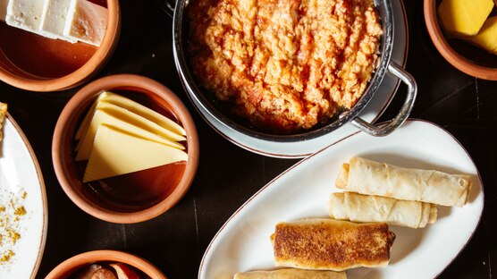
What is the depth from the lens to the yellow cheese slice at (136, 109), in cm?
70.4
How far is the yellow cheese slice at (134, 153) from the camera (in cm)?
70.4
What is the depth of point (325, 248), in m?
0.717
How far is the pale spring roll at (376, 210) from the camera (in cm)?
72.5
